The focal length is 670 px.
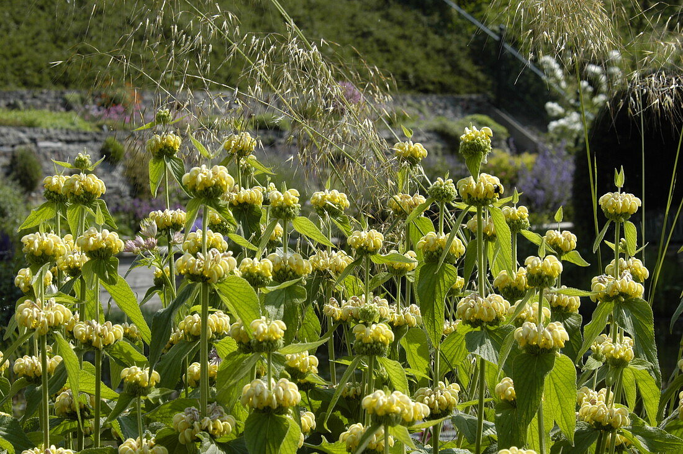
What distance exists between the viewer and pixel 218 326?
105 centimetres

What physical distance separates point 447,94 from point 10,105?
25.0 feet

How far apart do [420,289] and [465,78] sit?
12775 mm

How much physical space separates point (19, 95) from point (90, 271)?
11107mm

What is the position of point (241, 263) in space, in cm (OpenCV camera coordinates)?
(-16, 6, 105)

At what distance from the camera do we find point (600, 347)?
45.8 inches

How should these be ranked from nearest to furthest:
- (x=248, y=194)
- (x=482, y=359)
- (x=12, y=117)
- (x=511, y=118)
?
(x=482, y=359), (x=248, y=194), (x=12, y=117), (x=511, y=118)

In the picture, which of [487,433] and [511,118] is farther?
[511,118]

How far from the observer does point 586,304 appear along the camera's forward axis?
5828mm

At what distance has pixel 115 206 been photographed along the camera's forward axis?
9125 millimetres

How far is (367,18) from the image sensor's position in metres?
14.2

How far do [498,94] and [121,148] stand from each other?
710 cm

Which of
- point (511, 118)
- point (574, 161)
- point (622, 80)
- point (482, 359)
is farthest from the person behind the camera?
point (511, 118)

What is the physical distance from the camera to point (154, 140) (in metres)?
1.31

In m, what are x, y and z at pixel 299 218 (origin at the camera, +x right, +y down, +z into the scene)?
(-0.07, -0.01, 1.10)

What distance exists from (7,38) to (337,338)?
468 inches

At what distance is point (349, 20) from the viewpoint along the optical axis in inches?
546

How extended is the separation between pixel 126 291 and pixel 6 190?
8493 mm

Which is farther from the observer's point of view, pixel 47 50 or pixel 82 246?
pixel 47 50

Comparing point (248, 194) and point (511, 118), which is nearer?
point (248, 194)

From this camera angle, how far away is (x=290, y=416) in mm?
866

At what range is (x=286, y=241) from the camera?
1.07m

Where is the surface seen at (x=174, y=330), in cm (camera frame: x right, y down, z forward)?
(-31, 19, 124)
